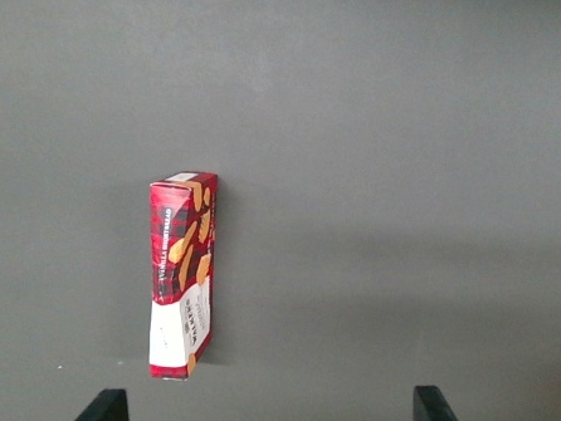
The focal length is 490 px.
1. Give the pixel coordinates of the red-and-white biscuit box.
(183,274)
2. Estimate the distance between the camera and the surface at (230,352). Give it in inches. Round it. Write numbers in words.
twenty-three inches
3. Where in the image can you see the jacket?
not visible
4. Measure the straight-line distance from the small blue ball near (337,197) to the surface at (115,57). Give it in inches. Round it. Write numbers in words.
not in the image
